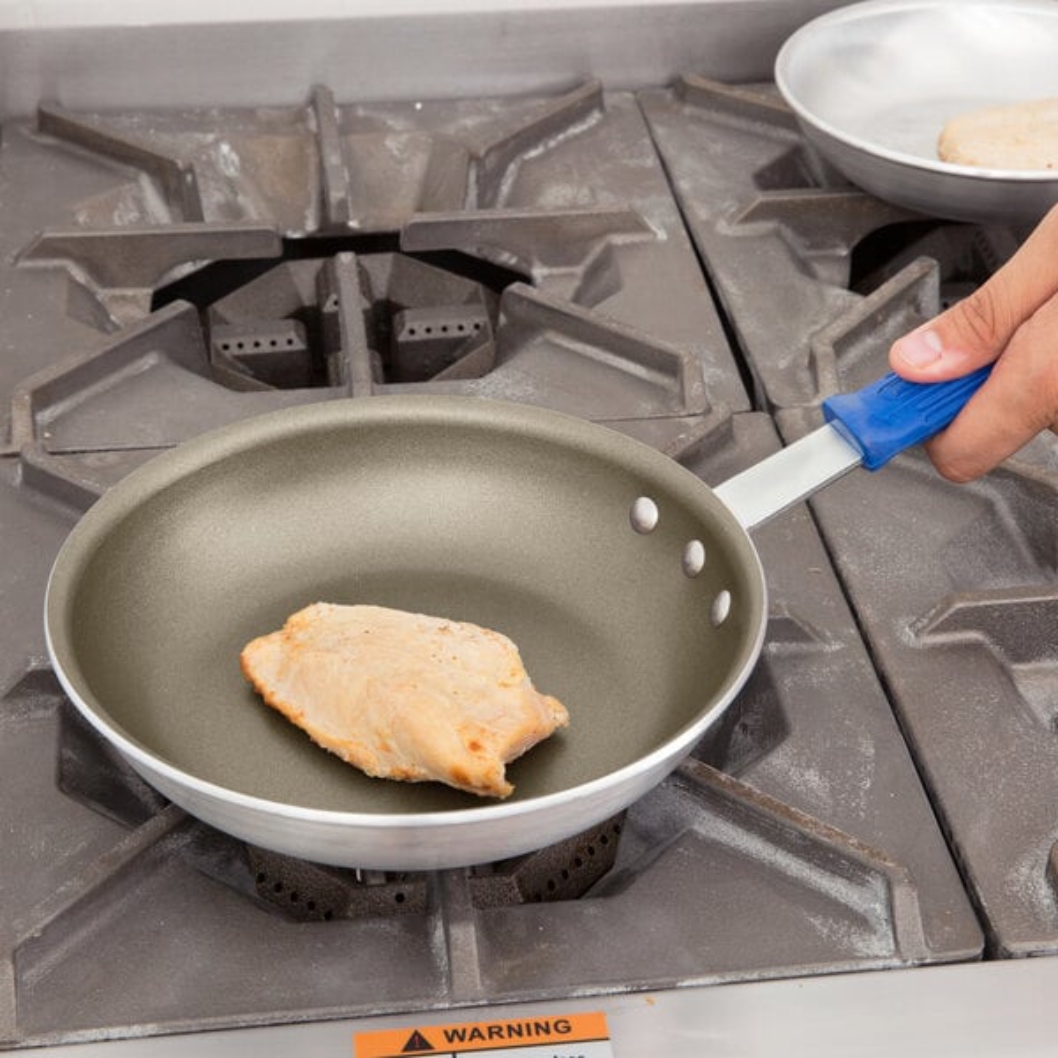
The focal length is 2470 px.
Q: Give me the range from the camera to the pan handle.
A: Around 90.6cm.
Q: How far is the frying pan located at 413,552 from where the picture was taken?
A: Around 94.4cm.
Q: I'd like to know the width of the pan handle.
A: Around 3.0cm.
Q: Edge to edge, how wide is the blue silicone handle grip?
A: Around 2.8cm.
